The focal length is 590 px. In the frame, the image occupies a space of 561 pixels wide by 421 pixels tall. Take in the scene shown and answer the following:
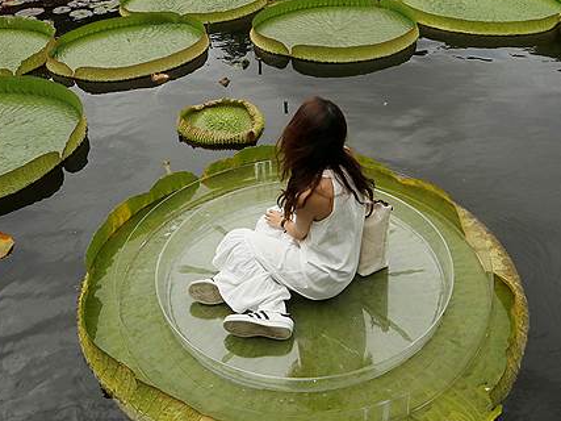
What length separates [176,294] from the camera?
3.63 m

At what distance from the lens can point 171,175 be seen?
14.5ft

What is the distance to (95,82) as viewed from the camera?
6700 millimetres

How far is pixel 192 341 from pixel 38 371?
960 millimetres

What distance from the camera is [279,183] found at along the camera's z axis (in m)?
4.51

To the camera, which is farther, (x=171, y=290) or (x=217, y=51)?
(x=217, y=51)

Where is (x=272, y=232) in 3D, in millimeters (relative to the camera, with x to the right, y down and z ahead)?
(-36, 125, 3534)

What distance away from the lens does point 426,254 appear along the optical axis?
3.75 meters

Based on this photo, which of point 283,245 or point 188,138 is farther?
point 188,138

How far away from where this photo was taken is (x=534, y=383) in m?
3.20

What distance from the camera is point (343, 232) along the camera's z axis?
331 cm

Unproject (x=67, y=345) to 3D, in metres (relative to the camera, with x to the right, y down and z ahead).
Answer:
(-1.25, 0.80, 3.74)

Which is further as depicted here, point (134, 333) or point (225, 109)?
point (225, 109)

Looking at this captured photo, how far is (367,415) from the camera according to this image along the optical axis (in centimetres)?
283

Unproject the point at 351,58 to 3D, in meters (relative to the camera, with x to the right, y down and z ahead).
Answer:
(0.83, -1.76, 6.75)

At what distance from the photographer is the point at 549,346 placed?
3395 mm

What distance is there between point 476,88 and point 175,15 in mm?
3739

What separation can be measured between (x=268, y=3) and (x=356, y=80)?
2.64 m

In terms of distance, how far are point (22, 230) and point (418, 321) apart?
3.09 m

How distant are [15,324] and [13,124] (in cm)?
241

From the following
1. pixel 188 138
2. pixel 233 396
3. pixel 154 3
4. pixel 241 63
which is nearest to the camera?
pixel 233 396

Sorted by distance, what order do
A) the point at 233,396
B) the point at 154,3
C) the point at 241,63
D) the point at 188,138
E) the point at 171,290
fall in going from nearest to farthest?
1. the point at 233,396
2. the point at 171,290
3. the point at 188,138
4. the point at 241,63
5. the point at 154,3

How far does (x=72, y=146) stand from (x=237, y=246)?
2486 millimetres
